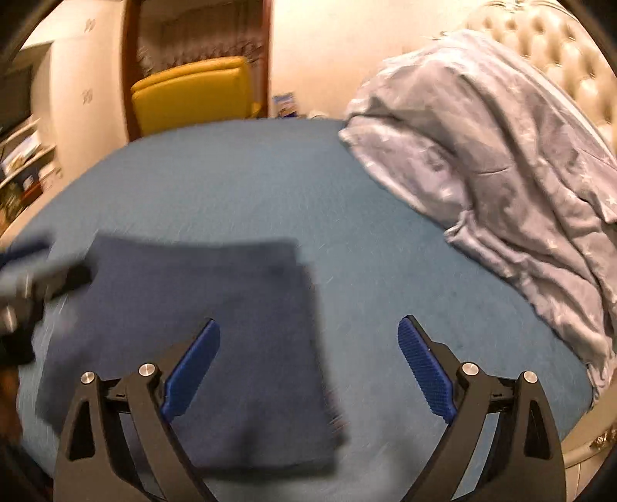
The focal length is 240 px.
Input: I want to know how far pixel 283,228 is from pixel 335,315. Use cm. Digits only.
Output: 18.7
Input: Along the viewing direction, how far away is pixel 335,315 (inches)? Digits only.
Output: 10.4
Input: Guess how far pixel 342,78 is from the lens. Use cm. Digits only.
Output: 183.6
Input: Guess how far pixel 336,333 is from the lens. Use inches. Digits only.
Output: 9.6
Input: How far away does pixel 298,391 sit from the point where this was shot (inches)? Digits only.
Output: 6.9
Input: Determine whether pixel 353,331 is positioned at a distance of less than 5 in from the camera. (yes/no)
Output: no
